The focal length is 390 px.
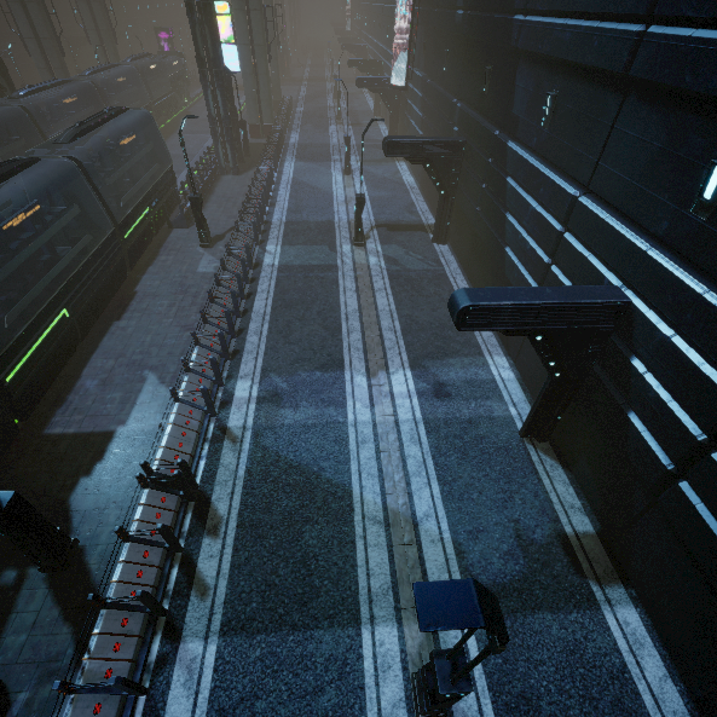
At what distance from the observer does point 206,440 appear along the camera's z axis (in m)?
10.9

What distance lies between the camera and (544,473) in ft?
34.5

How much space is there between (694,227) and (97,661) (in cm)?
1285

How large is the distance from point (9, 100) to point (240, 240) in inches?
846

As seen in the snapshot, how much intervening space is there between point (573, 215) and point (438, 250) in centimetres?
1015

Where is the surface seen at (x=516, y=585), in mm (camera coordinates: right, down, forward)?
(3428, 4905, 8506)

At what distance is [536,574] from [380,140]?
1396 inches

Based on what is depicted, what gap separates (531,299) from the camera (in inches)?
305

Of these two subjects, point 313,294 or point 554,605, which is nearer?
point 554,605

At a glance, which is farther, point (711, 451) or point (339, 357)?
point (339, 357)

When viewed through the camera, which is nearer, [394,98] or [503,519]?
[503,519]

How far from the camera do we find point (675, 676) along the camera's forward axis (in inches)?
294

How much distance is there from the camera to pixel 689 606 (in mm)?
7152

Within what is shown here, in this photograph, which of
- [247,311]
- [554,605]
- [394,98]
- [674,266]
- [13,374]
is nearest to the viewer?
[674,266]

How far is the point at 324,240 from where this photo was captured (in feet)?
65.6

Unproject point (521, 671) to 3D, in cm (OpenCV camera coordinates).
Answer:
(308, 590, 746)

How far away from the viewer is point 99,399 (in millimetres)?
11897

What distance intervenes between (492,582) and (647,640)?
302 cm

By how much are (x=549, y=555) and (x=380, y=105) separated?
4510 cm

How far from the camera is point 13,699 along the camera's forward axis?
6.96m

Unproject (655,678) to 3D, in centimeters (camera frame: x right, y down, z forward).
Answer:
(559, 601, 744)

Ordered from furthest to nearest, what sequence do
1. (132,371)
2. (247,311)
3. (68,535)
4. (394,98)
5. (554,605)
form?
1. (394,98)
2. (247,311)
3. (132,371)
4. (68,535)
5. (554,605)

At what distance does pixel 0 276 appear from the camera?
1038cm
